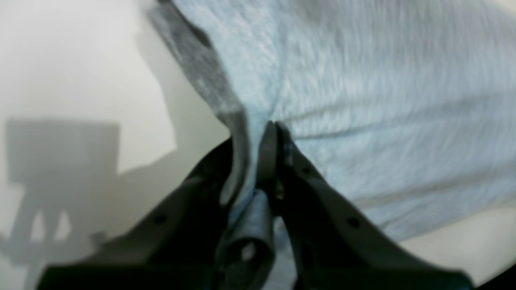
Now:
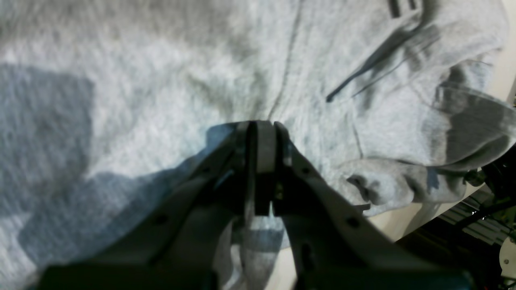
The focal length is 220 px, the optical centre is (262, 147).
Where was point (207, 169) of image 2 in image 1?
on the gripper
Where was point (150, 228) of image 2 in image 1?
on the gripper
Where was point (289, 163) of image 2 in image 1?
on the gripper
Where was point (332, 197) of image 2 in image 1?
on the gripper
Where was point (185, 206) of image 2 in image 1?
on the gripper
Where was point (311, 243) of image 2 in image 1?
on the gripper
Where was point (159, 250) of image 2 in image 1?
on the gripper
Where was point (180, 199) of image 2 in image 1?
on the gripper
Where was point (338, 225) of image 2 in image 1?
on the gripper
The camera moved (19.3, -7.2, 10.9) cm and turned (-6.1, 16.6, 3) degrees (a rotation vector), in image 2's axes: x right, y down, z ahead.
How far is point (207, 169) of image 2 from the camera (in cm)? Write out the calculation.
Same point in image 1: it moves with the camera, so can't triangulate
Estimated depth ≈ 8.7 cm
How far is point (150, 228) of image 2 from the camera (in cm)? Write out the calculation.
Same point in image 1: it moves with the camera, so can't triangulate
Estimated depth ≈ 6.0 cm
